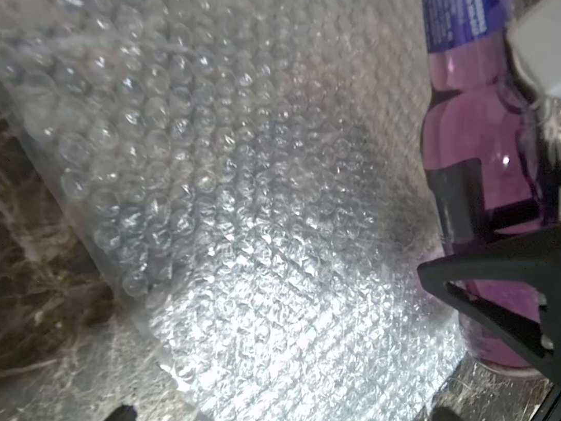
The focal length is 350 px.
### When you look at this picture and think about how far things are from the camera, which would you say is nearer, the surface at (14, 53) or the surface at (353, 403)? Answer in JSON.
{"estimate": "surface at (14, 53)"}

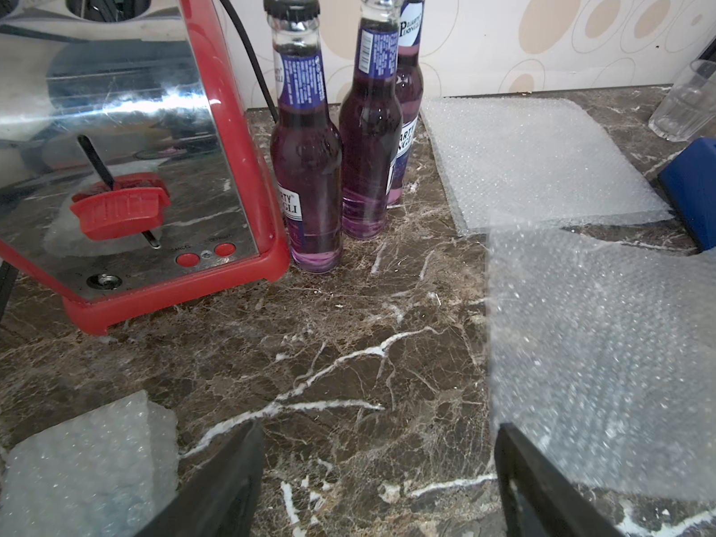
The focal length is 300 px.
### When you look at this picture and think about how far things are from the camera, which would you say is nearer, the toaster @ (138, 138) or the surface at (607, 458)? Answer in JSON.
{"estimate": "toaster @ (138, 138)"}

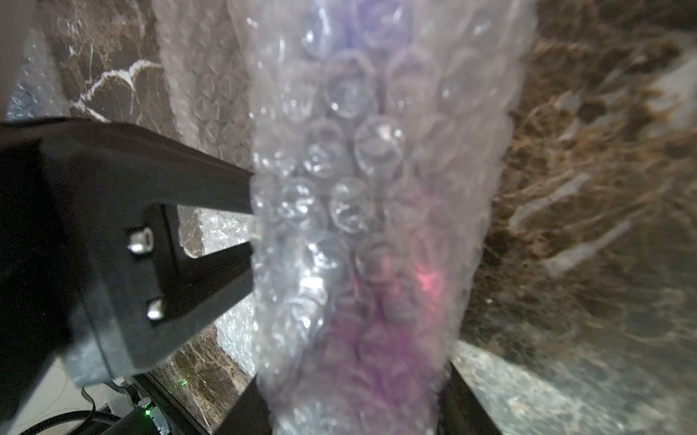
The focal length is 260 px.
### When you look at this picture and think about how far things are from the camera, which would you say is nearer, the surface at (219, 419) or the surface at (137, 310)? Answer in JSON.
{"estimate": "surface at (137, 310)"}

